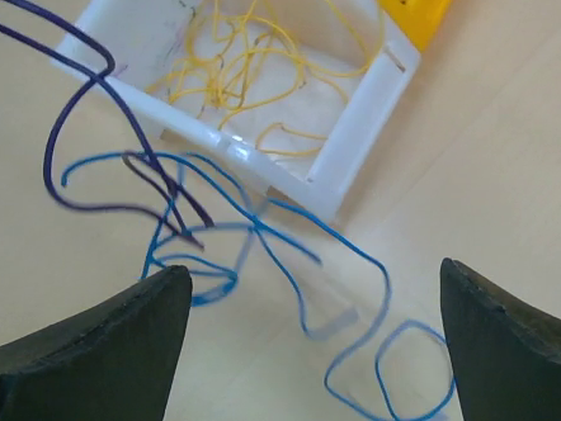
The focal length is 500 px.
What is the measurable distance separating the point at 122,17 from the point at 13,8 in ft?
0.574

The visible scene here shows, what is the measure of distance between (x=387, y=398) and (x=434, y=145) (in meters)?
0.159

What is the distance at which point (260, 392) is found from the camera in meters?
0.303

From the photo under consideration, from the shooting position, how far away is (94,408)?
9.2 cm

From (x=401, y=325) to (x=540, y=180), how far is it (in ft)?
0.406

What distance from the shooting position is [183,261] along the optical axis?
33.7 cm

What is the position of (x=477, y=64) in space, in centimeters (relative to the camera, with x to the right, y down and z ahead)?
(13.2, -9.8, 32.4)

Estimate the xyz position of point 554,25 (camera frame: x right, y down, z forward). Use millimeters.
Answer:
(183, -124, 318)

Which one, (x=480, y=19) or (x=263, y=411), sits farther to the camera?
(x=480, y=19)

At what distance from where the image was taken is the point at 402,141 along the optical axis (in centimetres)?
32.2

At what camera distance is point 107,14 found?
1.007 ft

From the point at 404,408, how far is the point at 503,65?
0.227 m

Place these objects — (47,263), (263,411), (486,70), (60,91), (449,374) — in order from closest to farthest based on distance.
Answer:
(449,374), (263,411), (486,70), (47,263), (60,91)

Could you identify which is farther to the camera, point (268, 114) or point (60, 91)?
point (60, 91)

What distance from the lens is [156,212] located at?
13.82 inches

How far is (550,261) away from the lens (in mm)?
281

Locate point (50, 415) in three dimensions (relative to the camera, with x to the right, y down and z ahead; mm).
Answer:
(-35, 31, 79)

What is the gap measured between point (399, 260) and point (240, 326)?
4.20 inches

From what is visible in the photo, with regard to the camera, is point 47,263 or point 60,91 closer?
point 47,263

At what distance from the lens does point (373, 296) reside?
0.989ft

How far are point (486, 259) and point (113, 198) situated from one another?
25.2cm

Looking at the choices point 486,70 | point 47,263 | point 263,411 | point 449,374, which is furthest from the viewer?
point 47,263

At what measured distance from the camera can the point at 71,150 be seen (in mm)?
381
